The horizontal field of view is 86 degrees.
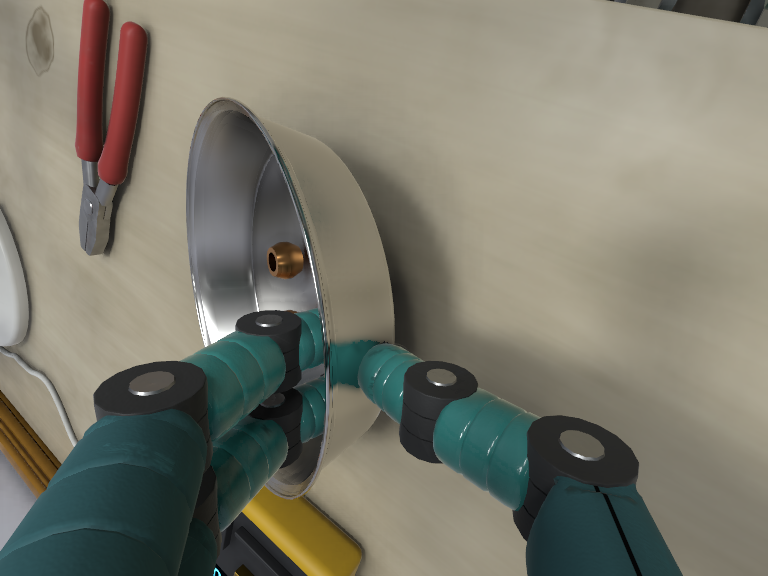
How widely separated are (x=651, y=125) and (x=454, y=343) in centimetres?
10.7

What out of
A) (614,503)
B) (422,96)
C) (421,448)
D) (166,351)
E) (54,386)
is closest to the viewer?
(614,503)

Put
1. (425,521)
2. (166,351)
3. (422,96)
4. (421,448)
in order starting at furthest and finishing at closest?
(166,351), (425,521), (422,96), (421,448)

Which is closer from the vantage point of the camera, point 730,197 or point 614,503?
point 614,503

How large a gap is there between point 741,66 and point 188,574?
17.7 cm

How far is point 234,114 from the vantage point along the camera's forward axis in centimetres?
14.6

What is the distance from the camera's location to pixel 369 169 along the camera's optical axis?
0.606 feet

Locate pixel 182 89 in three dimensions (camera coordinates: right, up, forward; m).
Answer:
(-0.116, 0.115, 0.237)

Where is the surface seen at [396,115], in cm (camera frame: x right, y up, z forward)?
(0.5, 7.2, 17.2)

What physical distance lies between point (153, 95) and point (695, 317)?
0.299 metres

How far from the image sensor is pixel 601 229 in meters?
0.142

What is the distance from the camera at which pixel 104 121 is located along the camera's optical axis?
28.7 centimetres

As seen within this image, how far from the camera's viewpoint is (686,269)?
132 mm

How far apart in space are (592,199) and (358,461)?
180 millimetres

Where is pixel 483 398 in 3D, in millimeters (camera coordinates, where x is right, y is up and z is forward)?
(23, -25, 93)

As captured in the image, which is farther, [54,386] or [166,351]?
[54,386]

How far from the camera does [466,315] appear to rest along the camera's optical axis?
17.6 cm

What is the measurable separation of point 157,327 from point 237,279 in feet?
0.433

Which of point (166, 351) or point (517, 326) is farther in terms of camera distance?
point (166, 351)

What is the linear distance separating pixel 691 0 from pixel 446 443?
97.1 centimetres

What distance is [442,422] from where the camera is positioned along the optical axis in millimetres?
93

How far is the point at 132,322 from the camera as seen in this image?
1.095 ft

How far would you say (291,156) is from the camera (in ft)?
0.384
